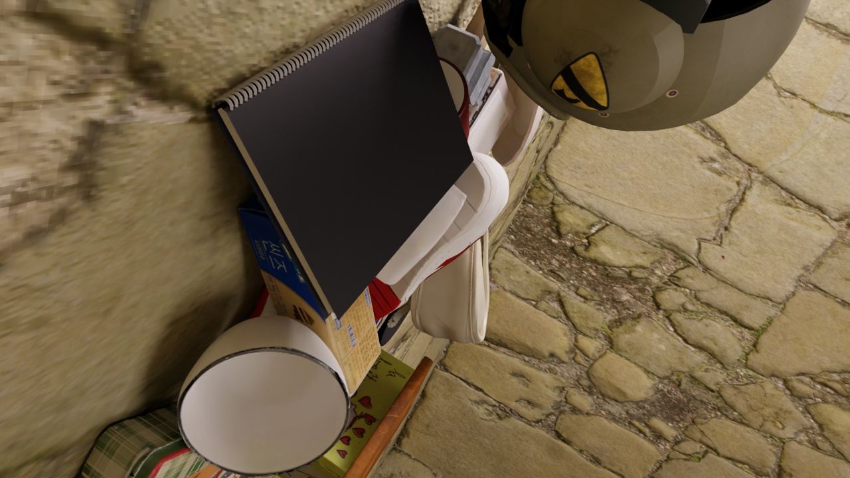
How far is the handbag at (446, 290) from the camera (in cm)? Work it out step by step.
Edges: (481, 237), (481, 342)
True size ≈ 13.4 cm
Apparent size = 342 - 237 = 105 px
Focal length ≈ 610 px
Distance = focal length × true size / apparent size = 610 × 13.4 / 105 = 77.8 cm
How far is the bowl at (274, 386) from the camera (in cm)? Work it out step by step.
Edges: (178, 398), (349, 396)
True size ≈ 12.5 cm
Apparent size = √((349 - 178)² + (398 - 396)²) = 171 px
Distance = focal length × true size / apparent size = 610 × 12.5 / 171 = 44.6 cm
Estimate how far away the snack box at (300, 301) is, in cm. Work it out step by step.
Edges: (238, 209), (379, 356)
True size ≈ 16.1 cm
Apparent size = √((379 - 238)² + (356 - 209)²) = 204 px
Distance = focal length × true size / apparent size = 610 × 16.1 / 204 = 48.1 cm
